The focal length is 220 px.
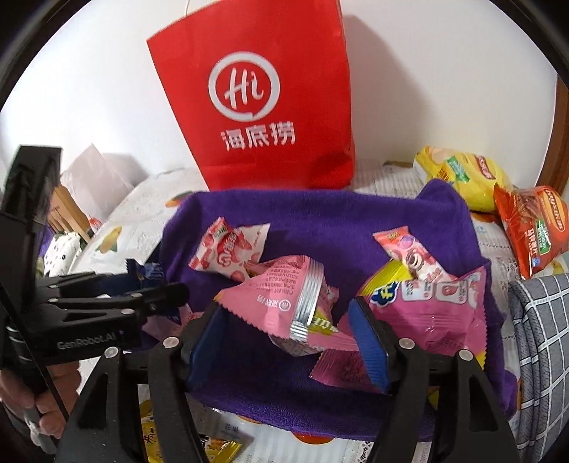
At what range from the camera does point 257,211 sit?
25.1 centimetres

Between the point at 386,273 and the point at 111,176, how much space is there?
2.006 ft

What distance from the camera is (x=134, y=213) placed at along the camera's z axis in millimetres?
350

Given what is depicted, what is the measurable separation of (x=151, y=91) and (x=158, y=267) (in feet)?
1.326

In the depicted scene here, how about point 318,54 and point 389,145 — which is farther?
point 389,145

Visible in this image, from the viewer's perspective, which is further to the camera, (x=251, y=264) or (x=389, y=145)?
(x=389, y=145)

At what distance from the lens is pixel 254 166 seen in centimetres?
27.6

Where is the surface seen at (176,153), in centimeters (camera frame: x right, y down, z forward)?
(-25.1, -19.9, 41.6)

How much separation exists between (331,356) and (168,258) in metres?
0.198

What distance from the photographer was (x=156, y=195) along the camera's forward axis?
0.380 meters

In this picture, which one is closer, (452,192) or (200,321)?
(200,321)

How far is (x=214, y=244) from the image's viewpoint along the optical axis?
219mm

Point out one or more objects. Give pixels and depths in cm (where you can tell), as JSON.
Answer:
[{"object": "purple towel", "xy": [330, 213], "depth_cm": 23.1}, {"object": "white wall", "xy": [444, 71]}, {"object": "pink snack packet", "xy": [280, 295], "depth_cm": 11.0}, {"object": "grey checked cloth", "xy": [544, 320]}]

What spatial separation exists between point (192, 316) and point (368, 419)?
0.150 m

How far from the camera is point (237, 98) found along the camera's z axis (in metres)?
0.201

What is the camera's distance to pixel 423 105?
9.65 inches

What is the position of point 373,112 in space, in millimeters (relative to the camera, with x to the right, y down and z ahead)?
(133, -204, 282)

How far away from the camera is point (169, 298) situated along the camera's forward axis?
0.138 m
